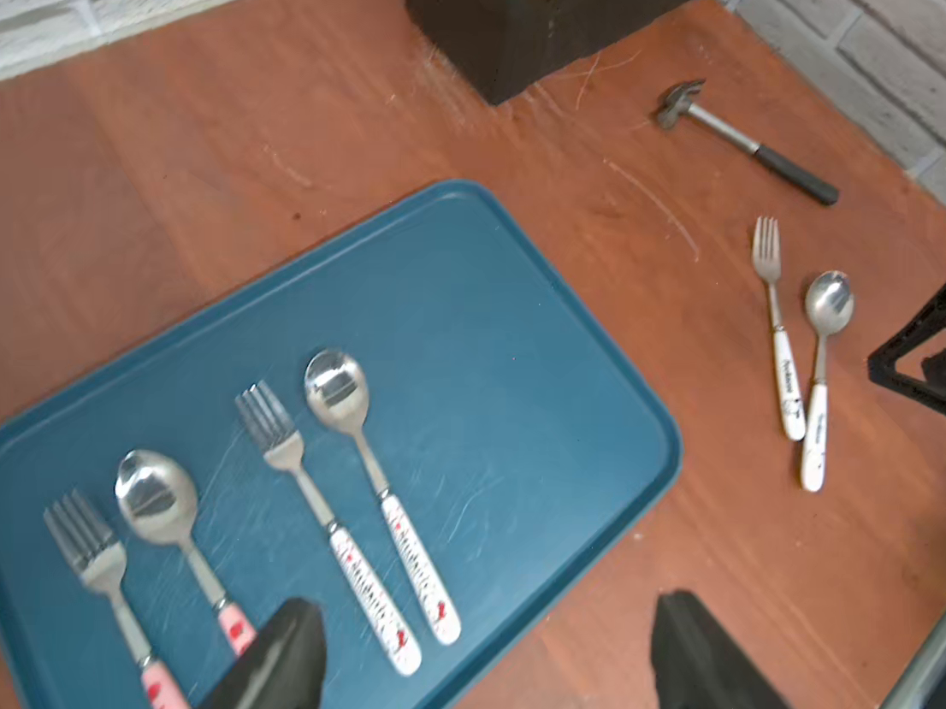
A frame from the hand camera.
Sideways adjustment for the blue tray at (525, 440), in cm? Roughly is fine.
right 2
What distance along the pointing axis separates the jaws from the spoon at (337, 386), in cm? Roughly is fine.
23
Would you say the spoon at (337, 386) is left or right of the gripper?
left
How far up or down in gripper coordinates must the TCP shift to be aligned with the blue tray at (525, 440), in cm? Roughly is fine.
down 18
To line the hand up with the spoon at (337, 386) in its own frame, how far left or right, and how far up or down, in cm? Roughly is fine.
left 10 and down 13
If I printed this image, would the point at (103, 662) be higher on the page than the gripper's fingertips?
No
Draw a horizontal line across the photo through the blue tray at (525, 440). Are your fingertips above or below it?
Below
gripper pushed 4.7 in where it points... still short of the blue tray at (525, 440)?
Yes
